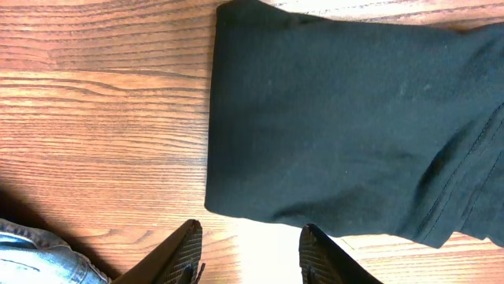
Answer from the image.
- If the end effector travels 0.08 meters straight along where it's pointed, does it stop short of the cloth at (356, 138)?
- Yes
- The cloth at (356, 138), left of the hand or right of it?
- Right
